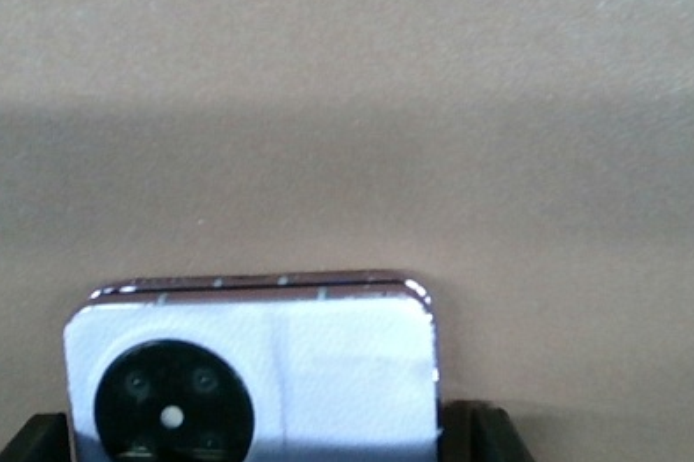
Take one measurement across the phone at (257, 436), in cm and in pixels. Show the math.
True size ≈ 7.1 cm
Endpoints: (75, 443), (439, 431)
Apparent size = sqrt((439 - 75)^2 + (443 - 431)^2) = 364 px
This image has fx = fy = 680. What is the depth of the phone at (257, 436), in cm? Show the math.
Distance from the camera = focal length * true size / apparent size = 680 * 7.1 / 364 = 13.3 cm
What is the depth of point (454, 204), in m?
0.14
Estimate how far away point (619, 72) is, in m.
0.13
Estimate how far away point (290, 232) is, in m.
0.14
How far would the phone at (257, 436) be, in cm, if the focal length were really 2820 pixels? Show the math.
Distance from the camera = focal length * true size / apparent size = 2820 * 7.1 / 364 = 55.0 cm
